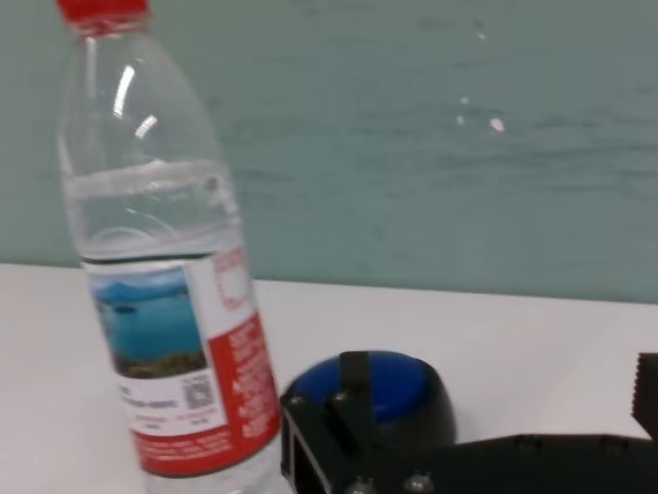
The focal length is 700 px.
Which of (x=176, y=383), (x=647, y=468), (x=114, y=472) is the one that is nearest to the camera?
(x=647, y=468)

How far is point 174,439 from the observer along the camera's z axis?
26.6 centimetres

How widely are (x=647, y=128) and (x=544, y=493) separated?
0.380 meters

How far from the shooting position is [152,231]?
24.8 cm

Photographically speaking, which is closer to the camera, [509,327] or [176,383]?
[176,383]

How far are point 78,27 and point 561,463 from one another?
21.6 centimetres

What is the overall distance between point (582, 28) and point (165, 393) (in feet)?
1.101

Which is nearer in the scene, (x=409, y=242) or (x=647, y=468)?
(x=647, y=468)

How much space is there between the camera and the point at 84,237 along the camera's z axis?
0.256 metres

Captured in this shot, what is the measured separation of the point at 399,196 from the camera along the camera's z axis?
54.1 centimetres

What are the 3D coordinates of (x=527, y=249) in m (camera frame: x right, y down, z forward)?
(0.141, 0.002, 0.497)

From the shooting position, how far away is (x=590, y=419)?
0.338 metres

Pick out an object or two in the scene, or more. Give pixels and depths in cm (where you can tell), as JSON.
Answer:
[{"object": "bottle", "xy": [168, 292], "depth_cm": 25.2}, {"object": "button", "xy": [376, 388]}]

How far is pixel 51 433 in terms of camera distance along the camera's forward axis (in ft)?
1.348

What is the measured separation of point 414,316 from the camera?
0.501m

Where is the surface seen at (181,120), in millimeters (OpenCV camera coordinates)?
(-54, -46, 258)

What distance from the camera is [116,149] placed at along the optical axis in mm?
249

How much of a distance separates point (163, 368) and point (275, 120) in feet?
1.173
